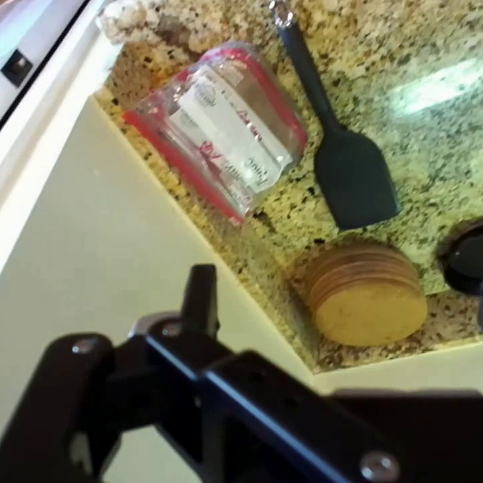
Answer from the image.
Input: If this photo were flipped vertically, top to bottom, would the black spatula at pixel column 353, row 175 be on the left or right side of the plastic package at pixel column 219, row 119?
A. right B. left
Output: A. right
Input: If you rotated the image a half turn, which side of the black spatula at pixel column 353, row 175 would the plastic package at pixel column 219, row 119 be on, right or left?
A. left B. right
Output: B. right
